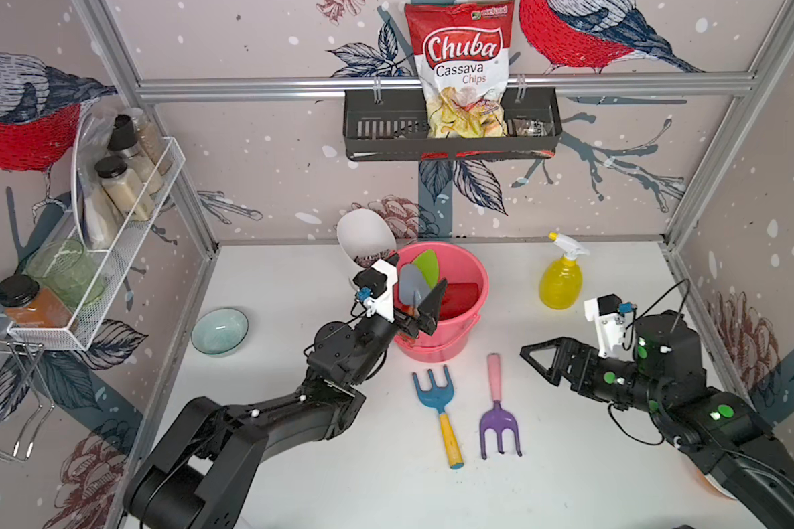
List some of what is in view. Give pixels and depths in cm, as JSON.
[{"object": "blue toy rake", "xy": [439, 398], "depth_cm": 93.6}, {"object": "yellow spray bottle", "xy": [560, 282], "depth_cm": 111.3}, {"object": "horizontal aluminium bar", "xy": [342, 90], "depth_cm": 92.8}, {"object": "orange sauce jar", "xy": [43, 309], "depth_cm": 62.3}, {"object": "Chuba cassava chips bag", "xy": [462, 51], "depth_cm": 81.7}]
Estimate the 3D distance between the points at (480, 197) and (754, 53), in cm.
60.6
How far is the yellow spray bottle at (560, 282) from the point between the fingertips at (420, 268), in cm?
46.5
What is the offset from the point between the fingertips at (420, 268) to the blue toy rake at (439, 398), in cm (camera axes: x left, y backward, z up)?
-3.8, -15.8, -24.6
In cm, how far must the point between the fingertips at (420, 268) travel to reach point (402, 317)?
9.9
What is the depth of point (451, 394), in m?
0.95
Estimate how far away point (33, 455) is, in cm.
62.5
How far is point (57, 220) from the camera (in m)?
0.76
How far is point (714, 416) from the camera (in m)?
0.53
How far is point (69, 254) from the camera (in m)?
0.71
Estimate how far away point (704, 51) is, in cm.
92.3
